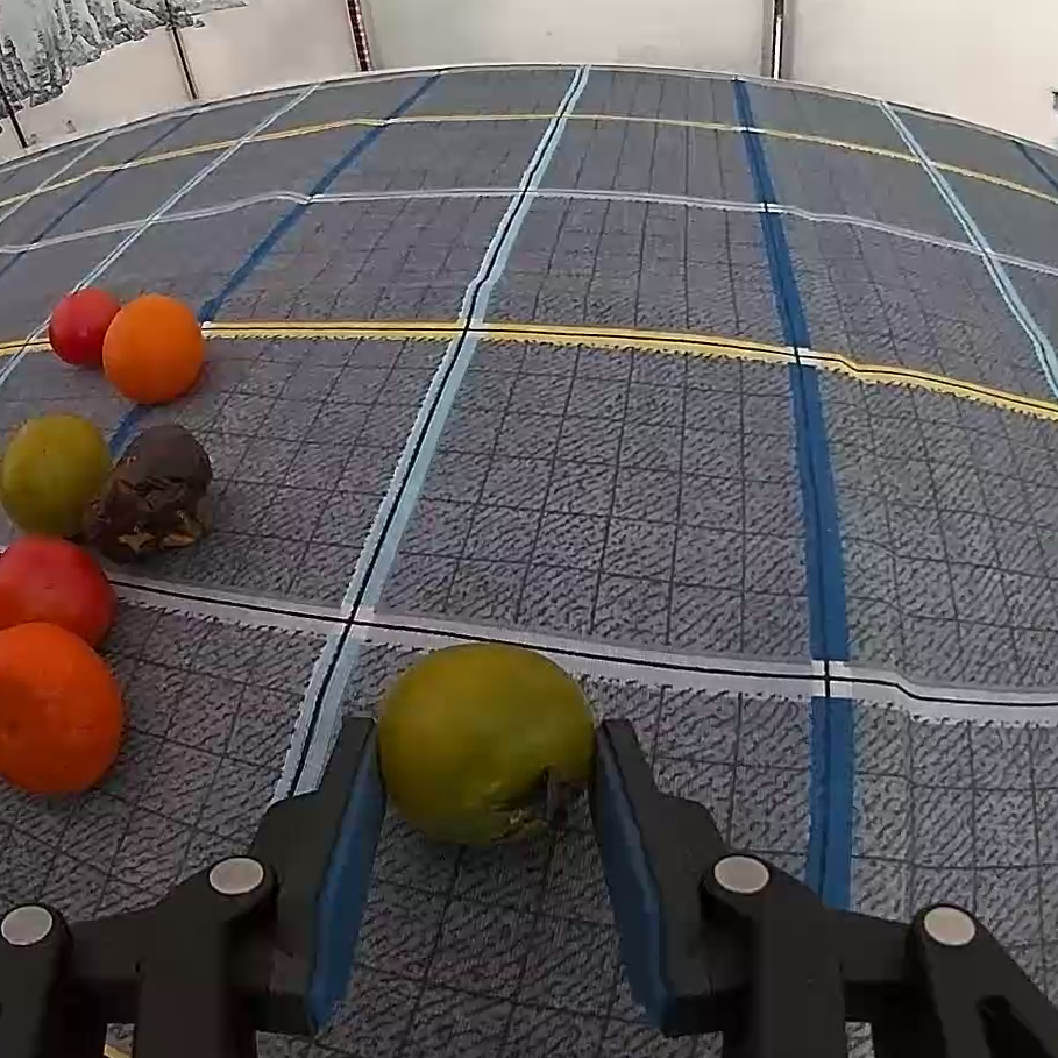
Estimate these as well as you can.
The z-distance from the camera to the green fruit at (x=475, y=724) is 11 centimetres.
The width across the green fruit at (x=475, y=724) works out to 3 centimetres.
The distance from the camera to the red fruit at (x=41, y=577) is 15 centimetres.
